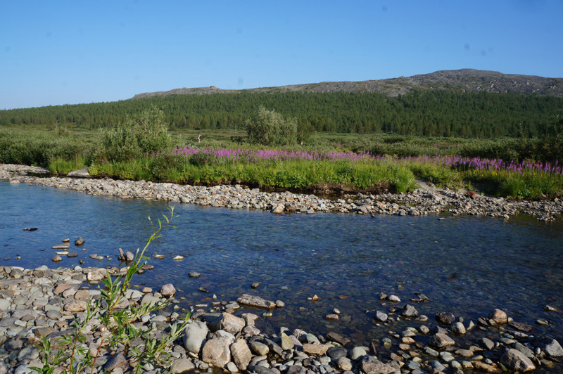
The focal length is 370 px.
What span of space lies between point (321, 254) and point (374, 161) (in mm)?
13725

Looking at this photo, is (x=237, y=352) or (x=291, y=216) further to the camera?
(x=291, y=216)

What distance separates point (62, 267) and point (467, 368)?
666 cm

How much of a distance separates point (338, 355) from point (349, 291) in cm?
200

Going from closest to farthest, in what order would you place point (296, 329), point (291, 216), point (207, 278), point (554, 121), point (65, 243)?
1. point (296, 329)
2. point (207, 278)
3. point (65, 243)
4. point (291, 216)
5. point (554, 121)

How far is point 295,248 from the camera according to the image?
8.45 m

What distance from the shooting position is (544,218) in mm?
12531

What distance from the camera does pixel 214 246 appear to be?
848 cm

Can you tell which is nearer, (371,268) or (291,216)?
(371,268)

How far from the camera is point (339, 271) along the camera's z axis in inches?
273

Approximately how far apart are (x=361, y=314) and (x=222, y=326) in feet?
6.35

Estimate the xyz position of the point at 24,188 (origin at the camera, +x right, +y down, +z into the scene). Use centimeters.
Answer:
(-1243, 5, 1798)

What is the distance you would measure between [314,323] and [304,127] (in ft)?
142

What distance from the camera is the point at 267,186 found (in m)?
17.5

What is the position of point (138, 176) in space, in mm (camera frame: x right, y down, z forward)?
(-7843, -562, 20484)

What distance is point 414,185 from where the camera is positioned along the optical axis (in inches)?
699

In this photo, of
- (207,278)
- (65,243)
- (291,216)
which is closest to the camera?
(207,278)

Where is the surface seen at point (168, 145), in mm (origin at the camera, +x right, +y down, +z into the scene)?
(-6824, -2530, 22484)

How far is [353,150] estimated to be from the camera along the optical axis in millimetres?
46469

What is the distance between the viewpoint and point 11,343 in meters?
4.00

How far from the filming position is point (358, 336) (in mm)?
4602

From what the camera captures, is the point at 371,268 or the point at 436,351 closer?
the point at 436,351

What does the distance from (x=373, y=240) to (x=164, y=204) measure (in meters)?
8.32
